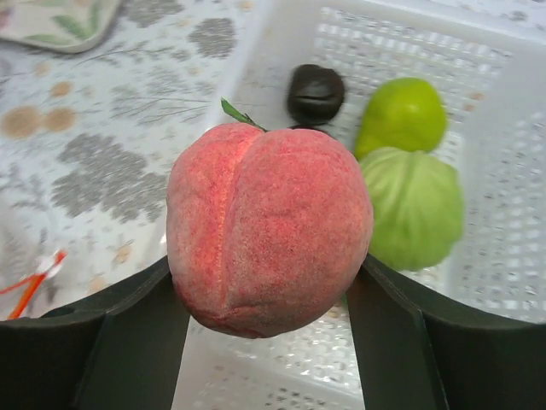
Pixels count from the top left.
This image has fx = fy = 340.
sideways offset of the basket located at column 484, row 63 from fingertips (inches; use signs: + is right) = 7.2
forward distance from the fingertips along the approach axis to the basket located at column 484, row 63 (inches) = 7.8
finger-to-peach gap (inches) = 2.2
